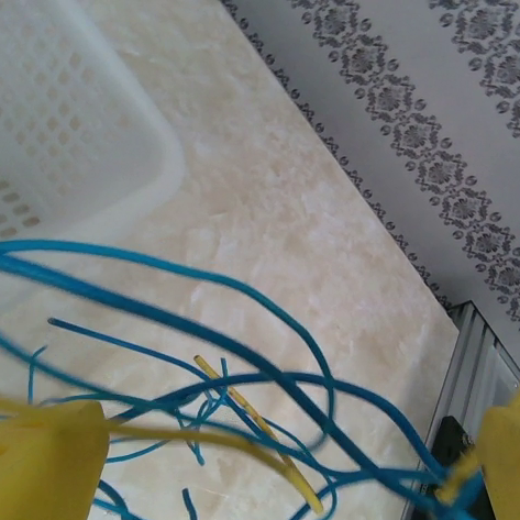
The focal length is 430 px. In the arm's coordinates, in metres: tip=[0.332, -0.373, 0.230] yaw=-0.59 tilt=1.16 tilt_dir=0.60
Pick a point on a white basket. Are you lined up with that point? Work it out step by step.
White basket: at (61, 151)
Going straight down, the gripper lands at: (35, 490)
Error right in the image: about -0.052 m (as if seen from straight overhead; perspective puts the point's pixel right of the landing spot)
Error up in the image: about 0.182 m
Image right, in the arm's axes = (cos(yaw), sin(yaw)) = (cos(-0.59), sin(-0.59)) = (0.831, -0.556)
Image up, in the arm's axes = (-sin(yaw), cos(yaw)) = (0.556, 0.831)
Move = error right * image right + error up * image up = -0.052 * (0.831, -0.556) + 0.182 * (0.556, 0.831) = (0.058, 0.180) m
New position = tip + move = (0.332, -0.373) + (0.058, 0.180) = (0.390, -0.193) m
Distance to move = sqrt(0.058^2 + 0.180^2) = 0.189 m
Lined up (within 0.02 m)? 0.189 >= 0.02, so no
